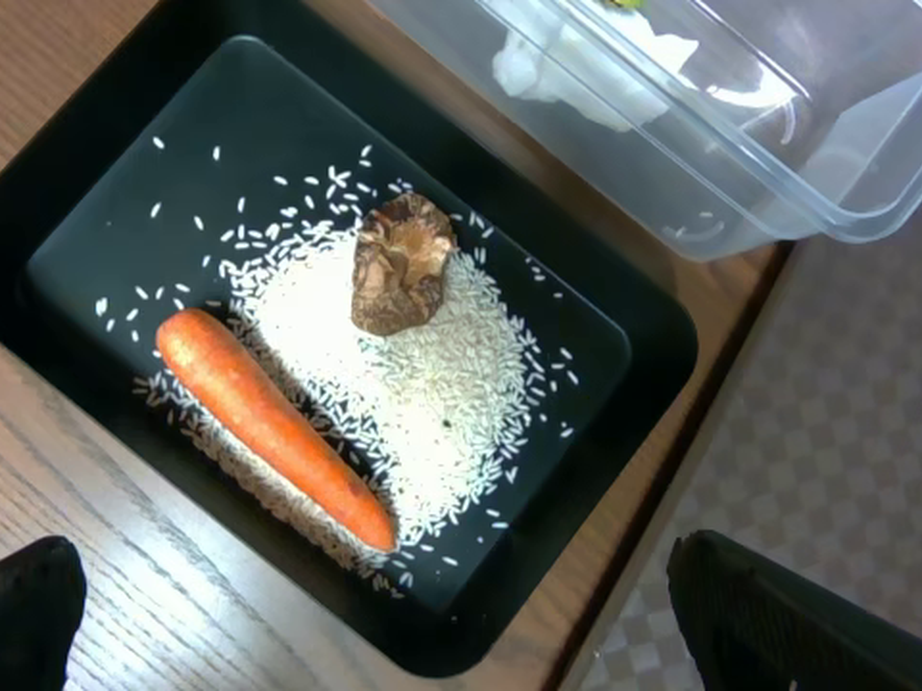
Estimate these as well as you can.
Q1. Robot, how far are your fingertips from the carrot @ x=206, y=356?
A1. About 17.4 centimeters

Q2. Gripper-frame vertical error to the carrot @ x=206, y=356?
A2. Down by 4.2 centimeters

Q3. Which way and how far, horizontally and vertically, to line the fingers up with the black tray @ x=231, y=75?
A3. Left by 7.0 centimeters, up by 5.8 centimeters

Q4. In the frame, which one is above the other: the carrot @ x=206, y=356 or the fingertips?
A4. The carrot @ x=206, y=356

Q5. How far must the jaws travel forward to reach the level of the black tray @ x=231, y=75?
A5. About 25.1 centimeters

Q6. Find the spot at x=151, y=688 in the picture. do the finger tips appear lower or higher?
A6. Higher

